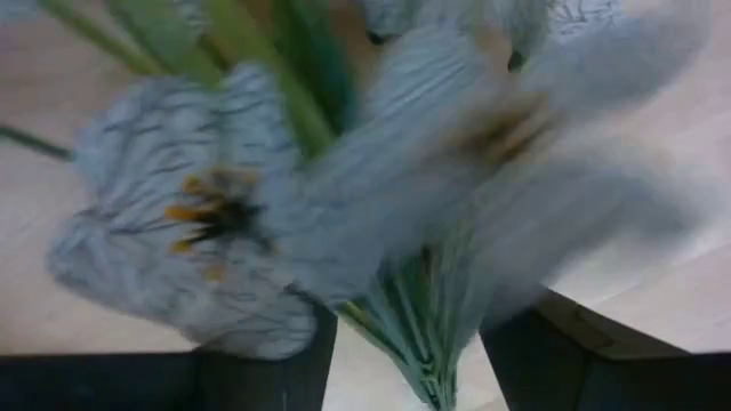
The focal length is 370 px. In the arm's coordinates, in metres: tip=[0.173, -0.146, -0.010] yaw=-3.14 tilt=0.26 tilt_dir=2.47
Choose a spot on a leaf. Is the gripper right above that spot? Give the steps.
Leaf: pixel (149, 17)
Spot straight below the gripper: (402, 270)
Gap right in the picture ≈ -0.053 m
Gap up in the picture ≈ 0.067 m
Picture right, in the arm's axes = (cos(yaw), sin(yaw)) = (cos(-3.14), sin(-3.14)) = (-1.000, -0.002)
Picture up, in the arm's axes = (-sin(yaw), cos(yaw)) = (0.002, -1.000)
Move = gap right × picture right + gap up × picture up = -0.053 × (-1.000, -0.002) + 0.067 × (0.002, -1.000) = (0.053, -0.067) m
New position = tip + move = (0.173, -0.146) + (0.053, -0.067) = (0.226, -0.213) m
Distance to move = √(0.053² + (-0.067)²) = 0.085 m
Lined up (within 0.02 m)? 0.085 ≥ 0.02, so no
